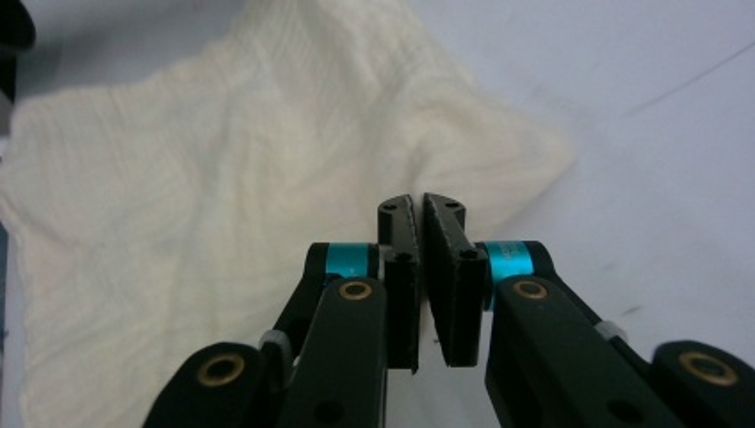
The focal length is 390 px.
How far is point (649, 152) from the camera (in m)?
0.128
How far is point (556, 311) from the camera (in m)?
0.063
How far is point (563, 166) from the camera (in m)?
0.134
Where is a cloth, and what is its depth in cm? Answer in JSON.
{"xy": [182, 173], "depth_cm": 17.2}
